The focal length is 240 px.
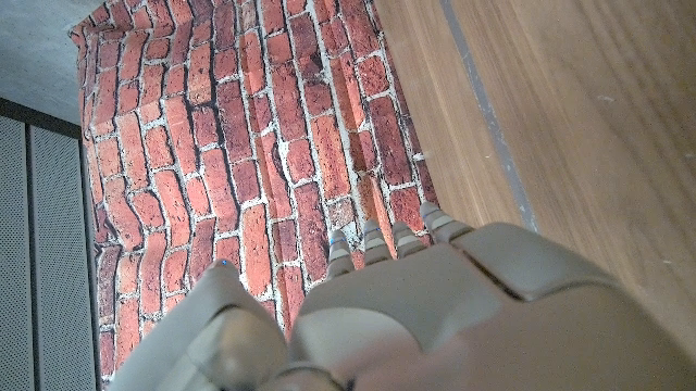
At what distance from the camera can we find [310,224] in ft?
1.699

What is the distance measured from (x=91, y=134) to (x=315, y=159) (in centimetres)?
59.8

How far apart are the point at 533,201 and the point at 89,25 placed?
4.038 ft

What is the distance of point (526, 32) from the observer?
170 millimetres

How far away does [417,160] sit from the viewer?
514mm

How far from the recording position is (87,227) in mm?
1233

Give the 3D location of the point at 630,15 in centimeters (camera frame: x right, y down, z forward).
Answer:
(13.2, -7.9, 11.1)

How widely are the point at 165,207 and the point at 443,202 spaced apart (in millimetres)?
648

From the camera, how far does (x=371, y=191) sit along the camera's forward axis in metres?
0.514

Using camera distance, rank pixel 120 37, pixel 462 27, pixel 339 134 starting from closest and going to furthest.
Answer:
pixel 462 27, pixel 339 134, pixel 120 37

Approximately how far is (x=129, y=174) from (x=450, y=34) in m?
0.738

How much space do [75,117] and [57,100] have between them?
143 millimetres

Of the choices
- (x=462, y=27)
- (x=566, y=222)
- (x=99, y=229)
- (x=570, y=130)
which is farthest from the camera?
(x=99, y=229)

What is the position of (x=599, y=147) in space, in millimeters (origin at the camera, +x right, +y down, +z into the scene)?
(150, -29, 141)

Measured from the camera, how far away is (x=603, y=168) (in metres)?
0.143

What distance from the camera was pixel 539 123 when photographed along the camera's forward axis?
180mm

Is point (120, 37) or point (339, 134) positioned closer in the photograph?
point (339, 134)

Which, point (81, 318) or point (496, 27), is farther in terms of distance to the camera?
point (81, 318)

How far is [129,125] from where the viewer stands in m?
0.609

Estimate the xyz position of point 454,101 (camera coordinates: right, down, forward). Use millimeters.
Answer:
(142, -118, 308)

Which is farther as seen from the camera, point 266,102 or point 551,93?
point 266,102

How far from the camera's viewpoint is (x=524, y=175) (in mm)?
213

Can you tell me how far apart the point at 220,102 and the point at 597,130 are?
2.144 feet
